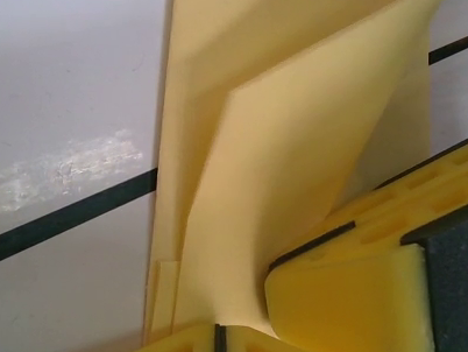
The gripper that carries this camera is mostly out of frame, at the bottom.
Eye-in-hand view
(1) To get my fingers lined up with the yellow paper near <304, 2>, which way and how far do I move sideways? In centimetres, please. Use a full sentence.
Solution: Relative to the jaws, the side-to-side position of the yellow paper near <304, 2> is 2.1 cm right.
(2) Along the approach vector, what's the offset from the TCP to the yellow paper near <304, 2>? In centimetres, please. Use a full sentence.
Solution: Measured along the approach axis, the fingertips are short of the yellow paper near <304, 2> by 5.3 cm.
